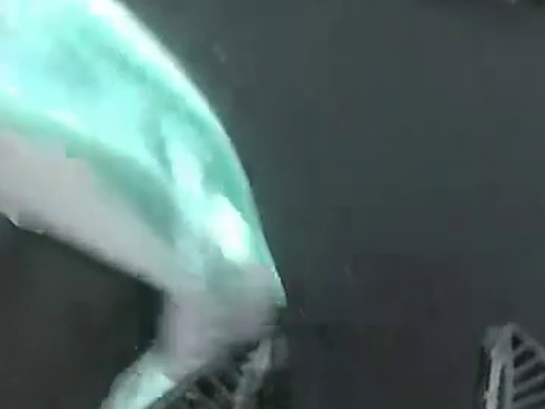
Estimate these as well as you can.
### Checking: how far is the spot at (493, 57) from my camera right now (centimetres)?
approx. 38.8 cm

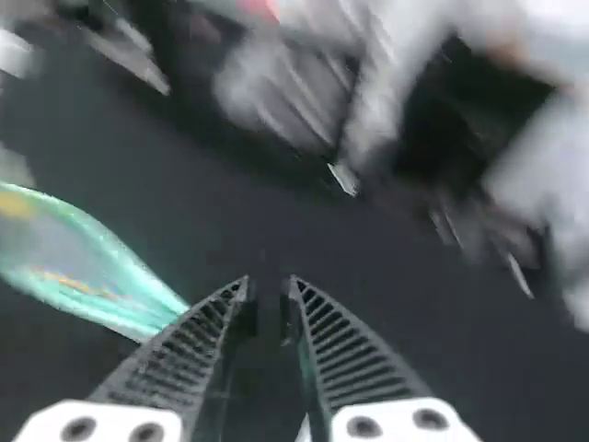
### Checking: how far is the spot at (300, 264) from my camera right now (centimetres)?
approx. 44.6 cm

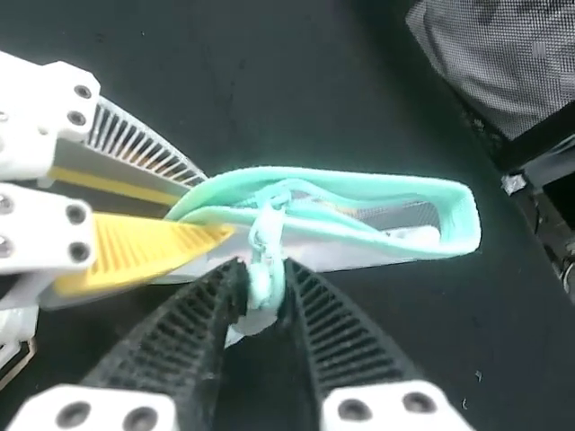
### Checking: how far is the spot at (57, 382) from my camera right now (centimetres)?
approx. 27.9 cm

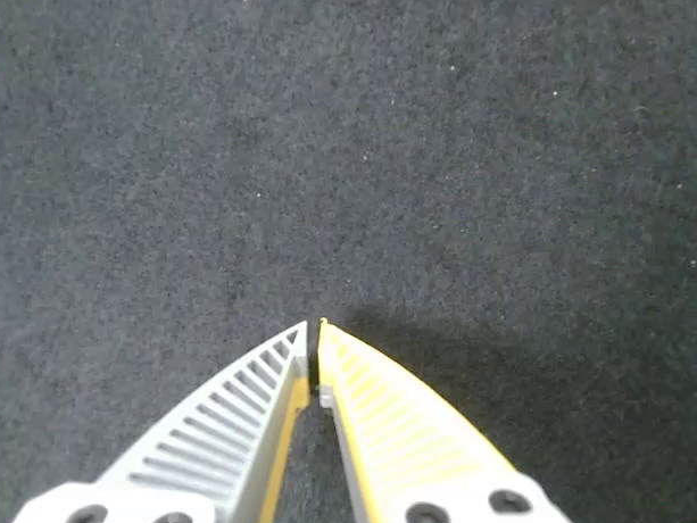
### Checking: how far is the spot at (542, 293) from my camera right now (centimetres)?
approx. 13.4 cm

